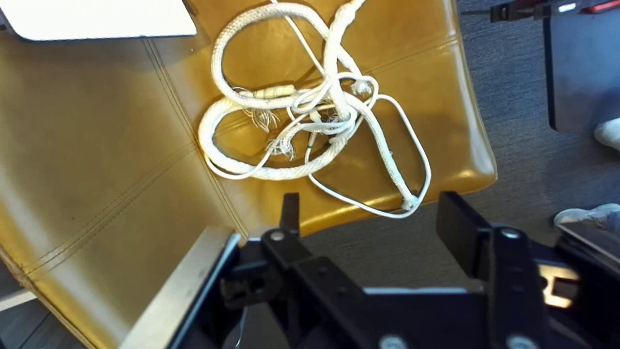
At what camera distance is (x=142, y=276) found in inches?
15.30

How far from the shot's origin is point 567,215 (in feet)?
4.768

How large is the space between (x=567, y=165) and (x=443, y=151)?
3.918ft

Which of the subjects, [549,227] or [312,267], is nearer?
[312,267]

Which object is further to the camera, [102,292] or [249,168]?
[249,168]

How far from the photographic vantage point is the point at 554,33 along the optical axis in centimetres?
47.5

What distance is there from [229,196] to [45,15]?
1.072 ft

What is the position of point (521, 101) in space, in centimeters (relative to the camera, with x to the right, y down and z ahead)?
(78.6, -27.4, 131.8)

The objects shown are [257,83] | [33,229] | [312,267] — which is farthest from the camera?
[257,83]

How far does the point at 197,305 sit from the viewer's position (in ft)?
0.295

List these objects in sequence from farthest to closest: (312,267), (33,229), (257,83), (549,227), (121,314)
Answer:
(549,227), (257,83), (121,314), (33,229), (312,267)

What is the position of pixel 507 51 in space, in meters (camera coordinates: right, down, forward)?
(0.692, -0.434, 1.246)

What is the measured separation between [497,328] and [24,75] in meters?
0.383

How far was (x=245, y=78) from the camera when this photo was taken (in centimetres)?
50.5

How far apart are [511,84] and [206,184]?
3.996ft

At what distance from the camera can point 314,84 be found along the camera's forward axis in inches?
20.03

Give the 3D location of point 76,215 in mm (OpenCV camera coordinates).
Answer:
(-220, 38, 335)

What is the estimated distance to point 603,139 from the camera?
1.321m

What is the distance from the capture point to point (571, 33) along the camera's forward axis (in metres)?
0.475

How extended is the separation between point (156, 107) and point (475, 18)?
1.145 meters

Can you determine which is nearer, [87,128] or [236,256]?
[236,256]

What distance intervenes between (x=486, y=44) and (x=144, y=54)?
3.852 ft

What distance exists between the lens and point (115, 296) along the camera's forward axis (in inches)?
13.85
